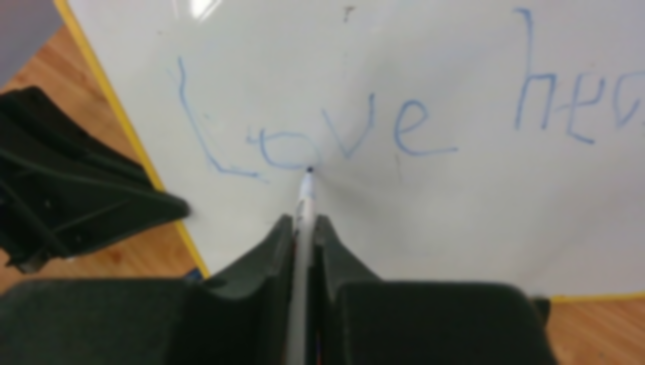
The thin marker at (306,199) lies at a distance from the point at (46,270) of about 38.4cm.
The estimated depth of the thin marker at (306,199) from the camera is 16.2cm.
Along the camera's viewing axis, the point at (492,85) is 16.3cm out.
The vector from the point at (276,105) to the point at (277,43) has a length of 3.2cm.
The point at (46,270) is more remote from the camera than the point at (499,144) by 19.1cm.
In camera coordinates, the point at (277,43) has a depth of 15.9cm.
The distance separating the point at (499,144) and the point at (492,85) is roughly 3.6cm.
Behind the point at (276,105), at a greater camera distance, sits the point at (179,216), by 4.3cm.
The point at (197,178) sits 20.8cm from the camera.
